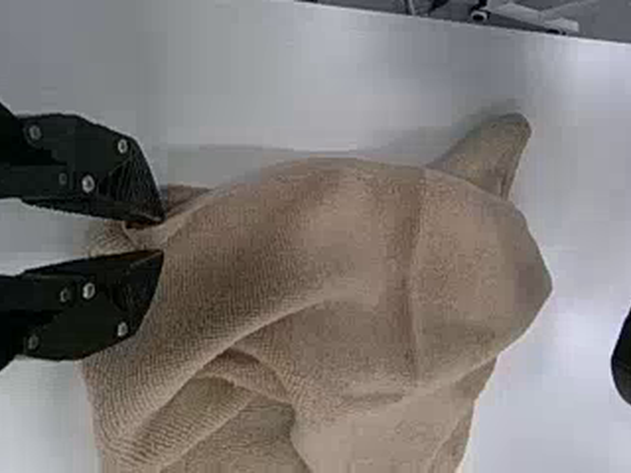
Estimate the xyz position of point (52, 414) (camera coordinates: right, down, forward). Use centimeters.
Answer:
(-12.9, 8.7, 20.6)

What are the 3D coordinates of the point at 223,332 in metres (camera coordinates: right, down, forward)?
(-0.044, 0.045, 0.203)

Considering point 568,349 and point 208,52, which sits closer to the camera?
point 208,52

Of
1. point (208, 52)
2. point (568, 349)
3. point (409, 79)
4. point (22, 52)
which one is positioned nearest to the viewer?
point (22, 52)

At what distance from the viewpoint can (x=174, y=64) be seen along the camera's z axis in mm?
209

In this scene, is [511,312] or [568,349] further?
[568,349]

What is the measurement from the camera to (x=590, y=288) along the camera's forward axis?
1.522ft

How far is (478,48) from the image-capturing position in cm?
31.1

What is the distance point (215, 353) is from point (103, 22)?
161mm

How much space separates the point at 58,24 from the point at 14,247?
9.9cm

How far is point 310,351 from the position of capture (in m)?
0.23

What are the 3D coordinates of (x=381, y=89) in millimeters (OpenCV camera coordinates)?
(42, -95, 276)

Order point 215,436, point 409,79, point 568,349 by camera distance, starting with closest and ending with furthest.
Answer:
point 215,436 → point 409,79 → point 568,349

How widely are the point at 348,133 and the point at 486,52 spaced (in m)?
0.14

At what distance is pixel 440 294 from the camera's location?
0.28 m

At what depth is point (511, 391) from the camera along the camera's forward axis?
0.42 meters

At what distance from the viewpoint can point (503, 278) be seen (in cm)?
30.3

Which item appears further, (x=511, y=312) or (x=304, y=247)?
(x=511, y=312)

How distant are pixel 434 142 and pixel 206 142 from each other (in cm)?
16.6

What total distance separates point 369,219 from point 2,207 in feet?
0.60

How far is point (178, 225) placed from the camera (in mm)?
210

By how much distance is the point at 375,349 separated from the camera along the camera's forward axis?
0.824 ft

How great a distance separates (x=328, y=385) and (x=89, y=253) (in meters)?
0.14
